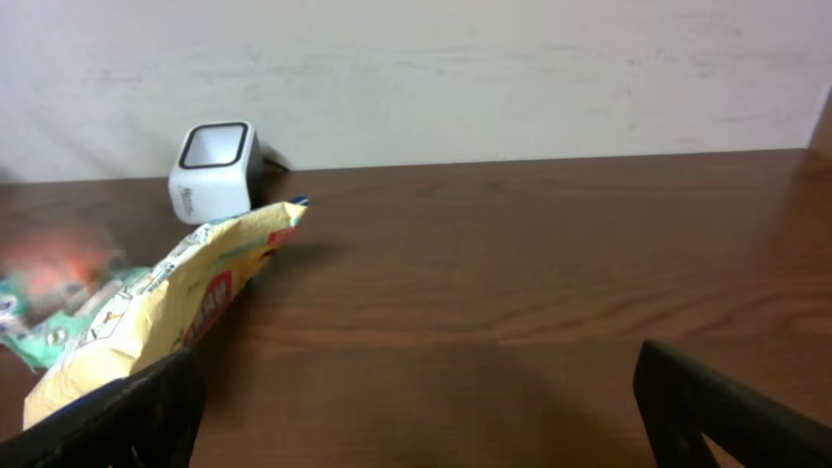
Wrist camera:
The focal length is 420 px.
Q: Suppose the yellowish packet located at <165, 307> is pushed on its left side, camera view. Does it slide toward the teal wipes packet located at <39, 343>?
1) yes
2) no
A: 2)
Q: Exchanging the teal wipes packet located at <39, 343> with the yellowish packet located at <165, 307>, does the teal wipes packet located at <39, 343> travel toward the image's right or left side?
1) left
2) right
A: 2)
